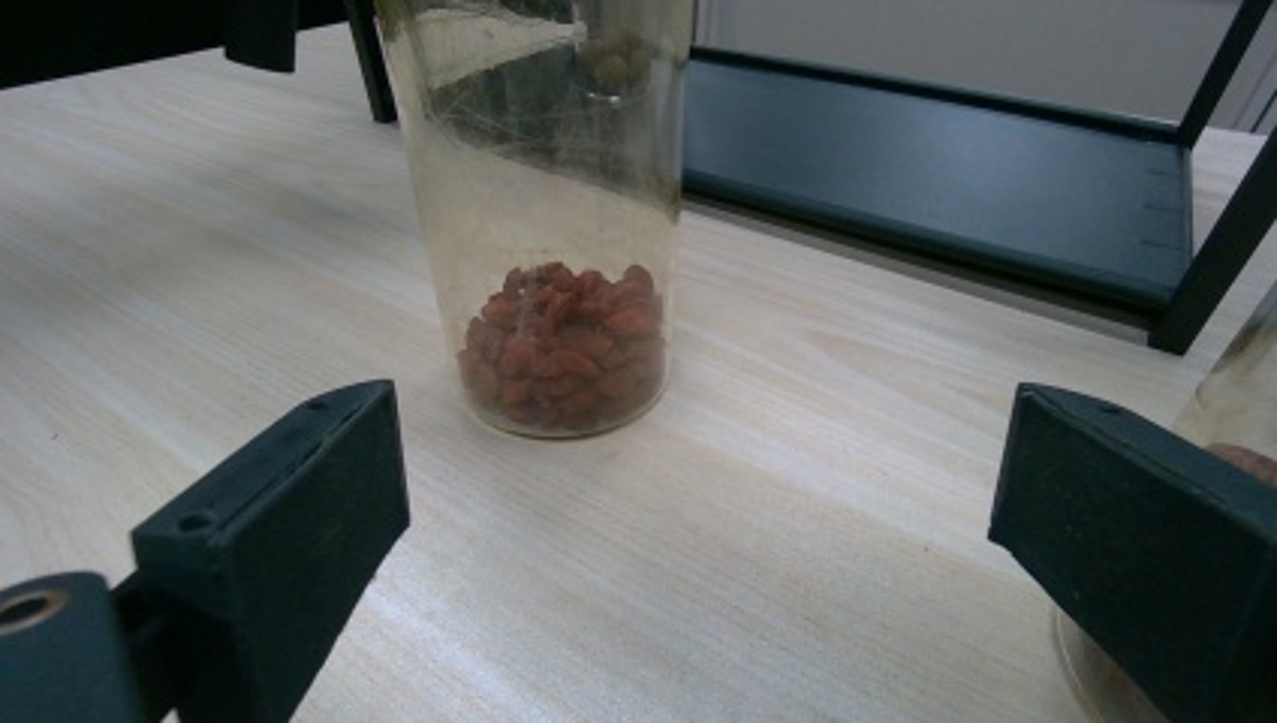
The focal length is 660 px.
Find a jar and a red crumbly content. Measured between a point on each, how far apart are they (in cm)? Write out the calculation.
Jar: at (537, 82), depth ≈ 12.7 cm
Red crumbly content: at (561, 359), depth ≈ 16.4 cm
Gap across the image ≈ 5.4 cm
Depth gap = 16.4 − 12.7 = 3.7 cm
Distance = √(gap across the image² + depth gap²) = √(5.4² + 3.7²) = 6.5 cm
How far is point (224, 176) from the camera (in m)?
0.32
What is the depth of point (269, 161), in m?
0.33
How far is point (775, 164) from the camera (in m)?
0.31
